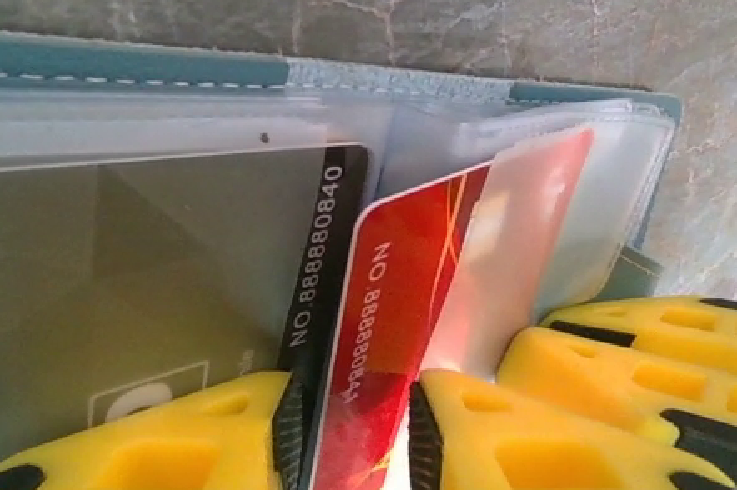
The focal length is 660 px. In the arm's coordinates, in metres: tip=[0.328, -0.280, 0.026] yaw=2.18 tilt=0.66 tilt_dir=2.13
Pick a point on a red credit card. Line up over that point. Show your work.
Red credit card: at (421, 272)
Spot straight below the gripper: (353, 399)
Error right in the picture ≈ 0.011 m
Error up in the picture ≈ 0.018 m
Picture right, in the arm's axes = (cos(yaw), sin(yaw)) = (cos(2.18), sin(2.18)) = (-0.572, 0.820)
Picture up, in the arm's axes = (-sin(yaw), cos(yaw)) = (-0.820, -0.572)
Move = error right × picture right + error up × picture up = 0.011 × (-0.572, 0.820) + 0.018 × (-0.820, -0.572) = (-0.021, -0.001) m
Target = tip + move = (0.328, -0.280) + (-0.021, -0.001) = (0.307, -0.281) m
Distance to move = √((-0.021)² + (-0.001)²) = 0.021 m
Lined up already (within 0.02 m)? 0.021 ≥ 0.02, so no
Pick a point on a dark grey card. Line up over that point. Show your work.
Dark grey card: at (89, 272)
Spot straight below the gripper: (353, 399)
Error right in the picture ≈ -0.030 m
Error up in the picture ≈ 0.033 m
Picture right, in the arm's axes = (cos(yaw), sin(yaw)) = (cos(2.18), sin(2.18)) = (-0.572, 0.820)
Picture up, in the arm's axes = (-sin(yaw), cos(yaw)) = (-0.820, -0.572)
Move = error right × picture right + error up × picture up = -0.030 × (-0.572, 0.820) + 0.033 × (-0.820, -0.572) = (-0.010, -0.043) m
Target = tip + move = (0.328, -0.280) + (-0.010, -0.043) = (0.318, -0.323) m
Distance to move = √((-0.010)² + (-0.043)²) = 0.044 m
Lined up already (within 0.02 m)? 0.044 ≥ 0.02, so no
